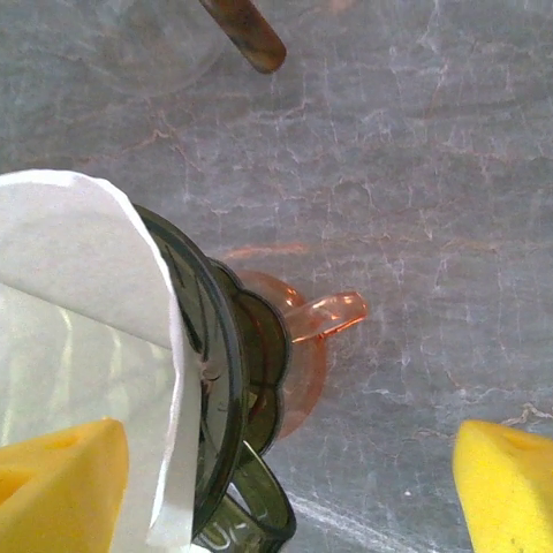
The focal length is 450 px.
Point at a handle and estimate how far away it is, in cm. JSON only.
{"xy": [328, 319], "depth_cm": 26.3}
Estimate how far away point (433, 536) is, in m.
0.24
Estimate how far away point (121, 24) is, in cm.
33.3
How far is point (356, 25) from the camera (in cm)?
29.3
